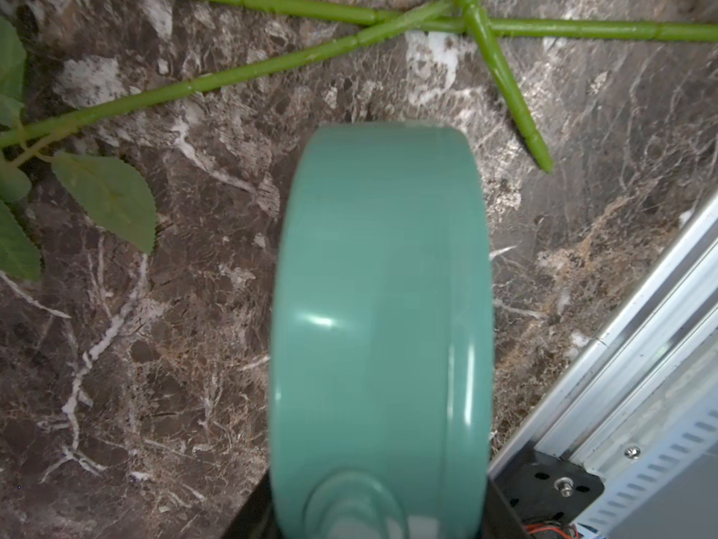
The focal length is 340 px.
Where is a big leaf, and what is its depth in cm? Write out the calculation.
Pixel: (108, 187)
Endpoints: (89, 216), (137, 172)
Apparent span = √((137 - 89)² + (216 - 172)²) = 65 px
Real span ≈ 3.2 cm
Distance = focal length · real span / apparent span = 340 · 3.2 / 65 = 16.7 cm
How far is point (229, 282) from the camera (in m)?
0.186
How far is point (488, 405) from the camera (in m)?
0.060
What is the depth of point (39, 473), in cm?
25.5
